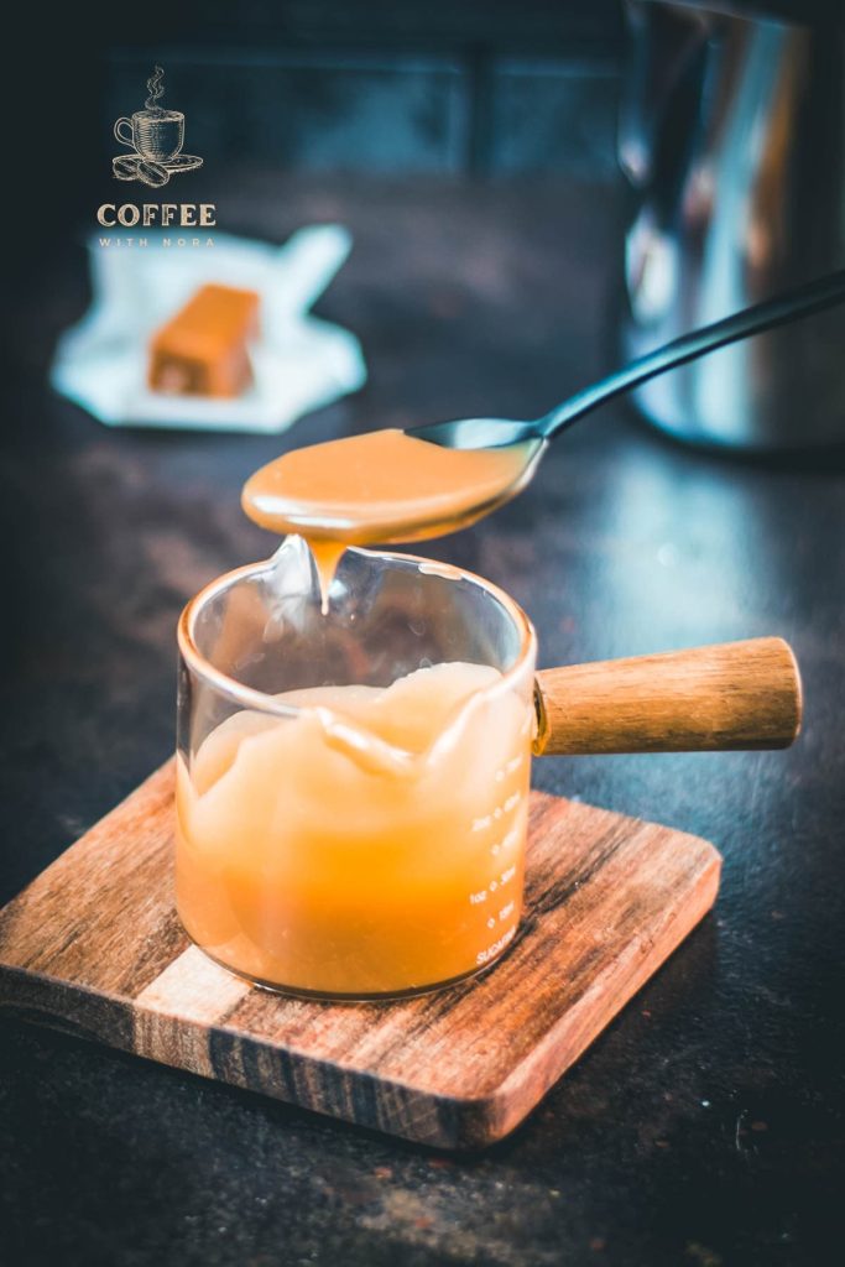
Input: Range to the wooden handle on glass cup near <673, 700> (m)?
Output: 0.406 m
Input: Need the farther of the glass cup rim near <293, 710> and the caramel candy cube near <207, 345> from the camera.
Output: the caramel candy cube
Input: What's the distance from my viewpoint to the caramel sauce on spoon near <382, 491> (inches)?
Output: 15.9 in
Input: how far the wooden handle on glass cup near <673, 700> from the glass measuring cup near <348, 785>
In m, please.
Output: 0.063 m
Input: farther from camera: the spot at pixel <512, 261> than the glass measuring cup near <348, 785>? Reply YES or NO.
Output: YES
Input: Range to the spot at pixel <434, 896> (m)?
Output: 0.382 m
